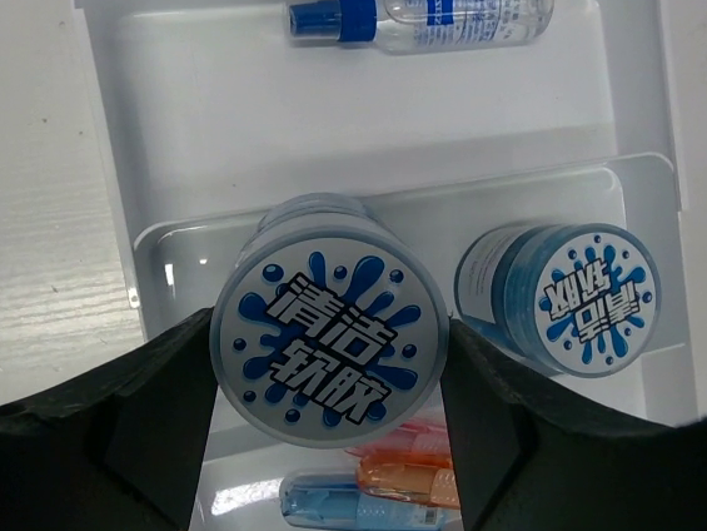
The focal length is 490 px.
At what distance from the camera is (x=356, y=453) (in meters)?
0.242

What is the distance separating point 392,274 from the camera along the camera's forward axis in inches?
4.95

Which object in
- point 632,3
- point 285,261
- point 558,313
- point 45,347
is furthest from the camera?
point 632,3

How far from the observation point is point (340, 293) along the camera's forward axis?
0.411 ft

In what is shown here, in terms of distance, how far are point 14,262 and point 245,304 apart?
0.513ft

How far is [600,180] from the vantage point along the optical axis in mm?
279

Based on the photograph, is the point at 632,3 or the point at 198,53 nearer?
the point at 198,53

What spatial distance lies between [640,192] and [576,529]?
9.98 inches

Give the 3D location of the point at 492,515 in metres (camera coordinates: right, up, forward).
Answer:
(0.026, -0.046, 0.089)

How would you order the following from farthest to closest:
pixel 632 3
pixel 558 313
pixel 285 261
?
pixel 632 3
pixel 558 313
pixel 285 261

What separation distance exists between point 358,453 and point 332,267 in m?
0.150

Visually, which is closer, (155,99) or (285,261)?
(285,261)

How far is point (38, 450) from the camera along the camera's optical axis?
0.060 meters

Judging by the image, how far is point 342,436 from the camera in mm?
135

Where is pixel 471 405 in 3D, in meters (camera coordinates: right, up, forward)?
(0.025, -0.030, 0.106)

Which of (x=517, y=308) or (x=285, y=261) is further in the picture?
(x=517, y=308)

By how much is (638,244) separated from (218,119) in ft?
0.639

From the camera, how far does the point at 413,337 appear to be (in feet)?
0.428

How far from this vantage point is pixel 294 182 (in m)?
0.241

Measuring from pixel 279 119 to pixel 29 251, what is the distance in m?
0.129

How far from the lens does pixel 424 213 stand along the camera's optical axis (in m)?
0.256

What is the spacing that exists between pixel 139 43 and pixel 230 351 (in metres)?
0.172

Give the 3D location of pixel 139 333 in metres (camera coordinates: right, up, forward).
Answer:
(-0.101, -0.032, 0.231)
